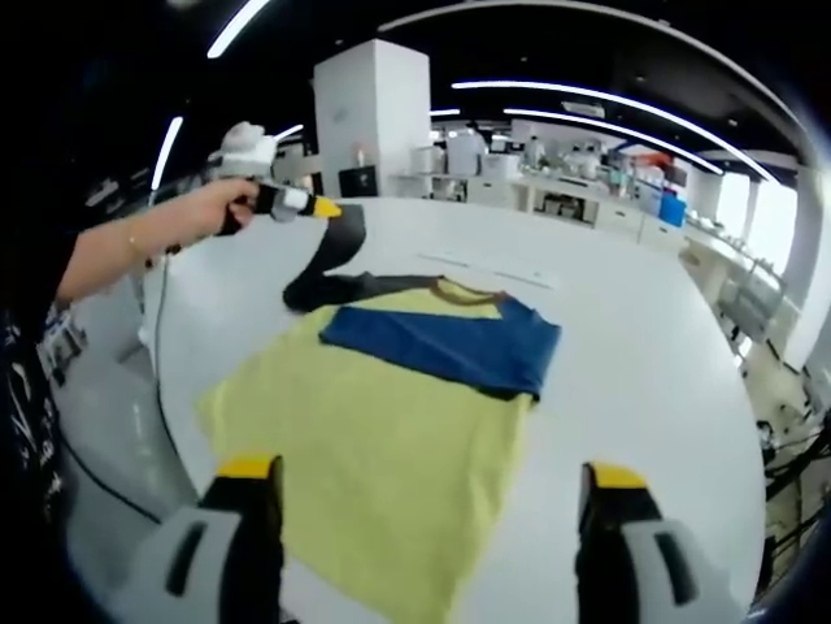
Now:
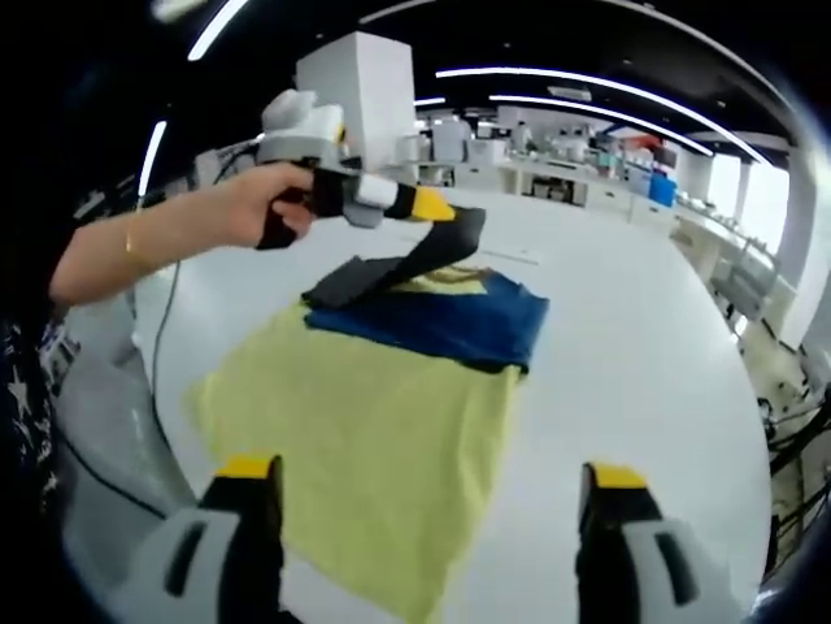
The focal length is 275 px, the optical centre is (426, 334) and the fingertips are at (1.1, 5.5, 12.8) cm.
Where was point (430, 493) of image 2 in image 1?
[440, 513]
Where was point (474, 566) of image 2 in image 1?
[482, 584]
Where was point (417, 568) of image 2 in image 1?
[426, 583]
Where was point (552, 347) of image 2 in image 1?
[563, 373]
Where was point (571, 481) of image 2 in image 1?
[573, 485]
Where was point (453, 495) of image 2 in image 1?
[463, 516]
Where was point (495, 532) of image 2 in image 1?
[503, 554]
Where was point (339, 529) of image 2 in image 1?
[347, 543]
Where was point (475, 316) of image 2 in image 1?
[489, 341]
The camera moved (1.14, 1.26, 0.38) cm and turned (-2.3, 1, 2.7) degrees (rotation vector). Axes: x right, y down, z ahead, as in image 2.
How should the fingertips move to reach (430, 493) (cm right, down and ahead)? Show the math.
Same point in image 1: (440, 513)
Lens distortion: too large to triangulate
Estimated depth ~ 18.2 cm
Right of the camera ~ 0.3 cm
Down from the camera ~ 11.9 cm
From the fingertips = (right, down, depth) - fingertips = (0.3, 11.9, 18.2) - (1.1, 5.5, 12.8) = (-0.8, 6.4, 5.4) cm
Would the fingertips close on that exact spot? no
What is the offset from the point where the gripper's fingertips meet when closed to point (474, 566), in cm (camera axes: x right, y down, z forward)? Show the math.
Same point in image 1: (482, 584)
Lens distortion: too large to triangulate
Estimated depth ~ 13.6 cm
Right of the camera ~ 3.3 cm
Down from the camera ~ 15.9 cm
From the fingertips = (right, down, depth) - fingertips = (3.3, 15.9, 13.6) - (1.1, 5.5, 12.8) = (2.2, 10.4, 0.8) cm
Would the fingertips close on that exact spot? no
